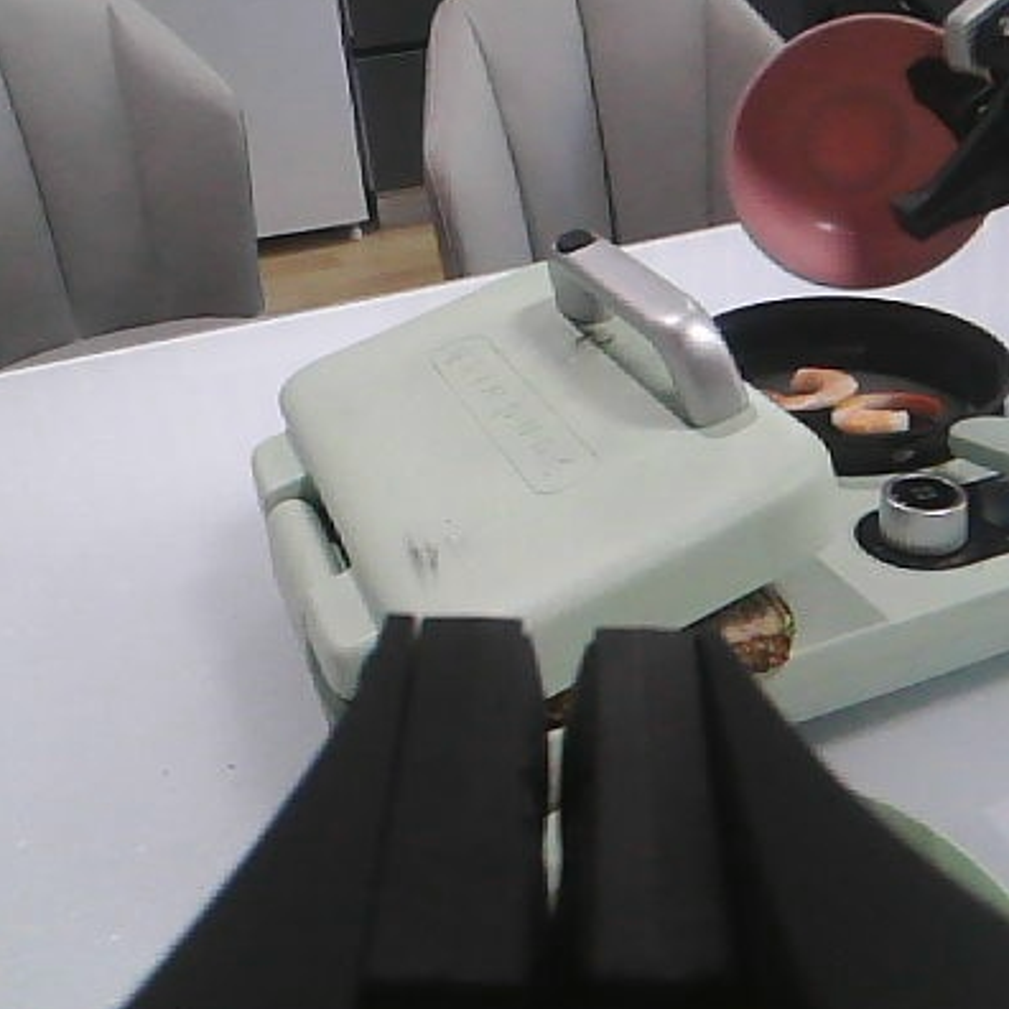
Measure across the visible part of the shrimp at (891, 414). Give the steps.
True size ≈ 5.3 cm
Opposite edges: (831, 414), (944, 414)
Size in pixels = 944 − 831 = 113 px
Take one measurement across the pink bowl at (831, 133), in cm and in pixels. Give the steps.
True size ≈ 12.8 cm
Opposite edges: (816, 28), (872, 287)
Size in pixels = √((872 − 816)² + (287 − 28)²) = 265 px
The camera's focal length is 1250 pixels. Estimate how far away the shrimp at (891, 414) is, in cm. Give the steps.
Depth = focal length × true size ÷ size in pixels = 1250 × 5.3 ÷ 113 = 58.6 cm
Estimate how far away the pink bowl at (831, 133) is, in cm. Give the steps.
Depth = focal length × true size ÷ size in pixels = 1250 × 12.8 ÷ 265 = 60.4 cm
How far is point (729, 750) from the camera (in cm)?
9.1
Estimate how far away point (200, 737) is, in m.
0.52
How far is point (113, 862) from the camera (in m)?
0.46
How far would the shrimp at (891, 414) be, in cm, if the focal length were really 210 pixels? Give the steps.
Depth = focal length × true size ÷ size in pixels = 210 × 5.3 ÷ 113 = 9.8 cm
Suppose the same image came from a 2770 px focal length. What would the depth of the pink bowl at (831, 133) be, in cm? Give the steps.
Depth = focal length × true size ÷ size in pixels = 2770 × 12.8 ÷ 265 = 133.8 cm
